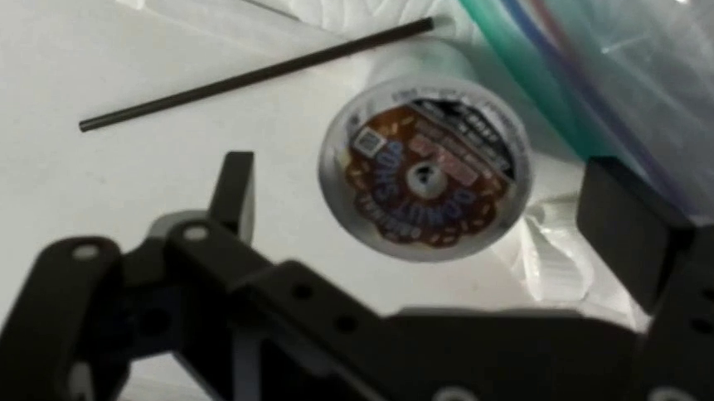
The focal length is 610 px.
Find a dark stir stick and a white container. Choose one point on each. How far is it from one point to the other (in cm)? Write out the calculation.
Dark stir stick: at (256, 74), depth ≈ 18.5 cm
White container: at (428, 176), depth ≈ 14.2 cm
Offset across the image ≈ 5.1 cm
Depth offset = 18.5 - 14.2 = 4.3 cm
Distance = √(offset across the image² + depth offset²) = √(5.1² + 4.3²) = 6.7 cm
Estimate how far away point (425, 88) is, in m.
0.13
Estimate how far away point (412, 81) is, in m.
0.13
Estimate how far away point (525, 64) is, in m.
0.15
